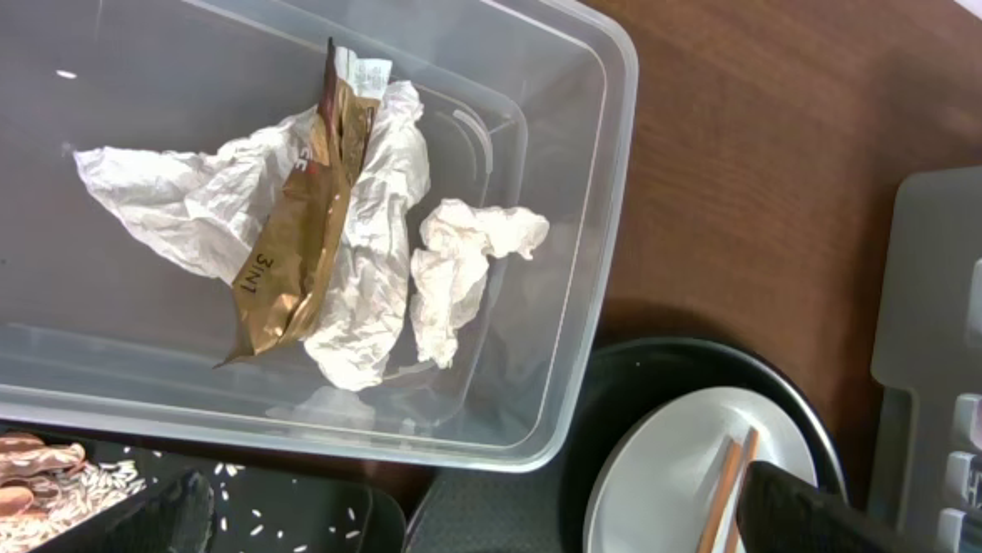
<question>Must the end effector translate rightward to align with the plate at (648, 508)? Answer in JSON.</question>
<answer>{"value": true}</answer>
<question>From the camera's perspective on the wrist, up or down to point at the plate at (648, 508)? Answer in JSON.</question>
<answer>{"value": "down"}</answer>
<question>How far forward, along the gripper's axis, is the plate at (648, 508) from the tips of the jaws? Answer in centimetres. Answer in JSON.</question>
<answer>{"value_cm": 18.9}</answer>
